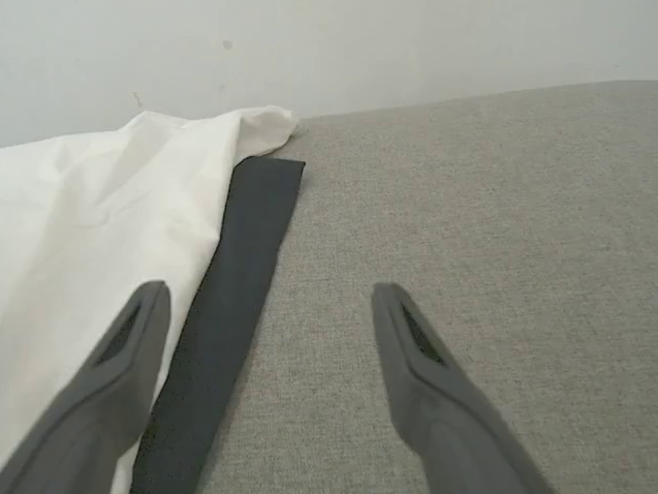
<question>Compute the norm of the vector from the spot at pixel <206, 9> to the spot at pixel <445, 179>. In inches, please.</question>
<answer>14 inches</answer>
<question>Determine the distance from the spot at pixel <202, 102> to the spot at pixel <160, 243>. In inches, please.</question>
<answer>14 inches</answer>
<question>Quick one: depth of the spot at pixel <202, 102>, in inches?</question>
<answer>23 inches</answer>
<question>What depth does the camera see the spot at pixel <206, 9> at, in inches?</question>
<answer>21 inches</answer>
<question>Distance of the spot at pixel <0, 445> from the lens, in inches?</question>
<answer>8 inches</answer>
